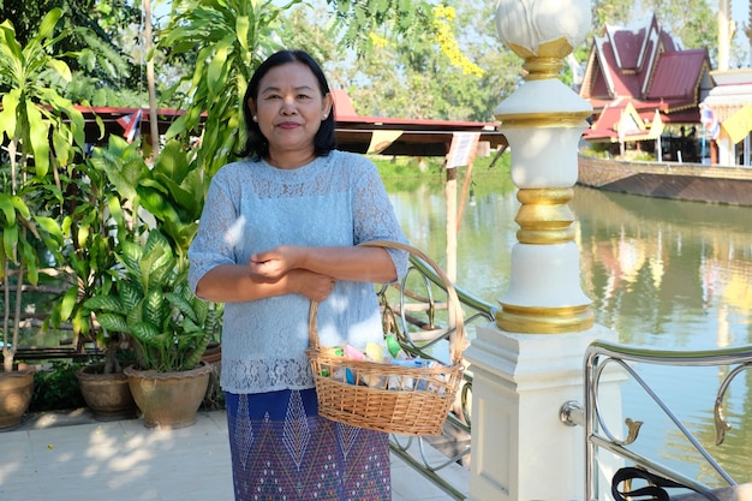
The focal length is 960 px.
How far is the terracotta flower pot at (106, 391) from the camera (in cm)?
488.7
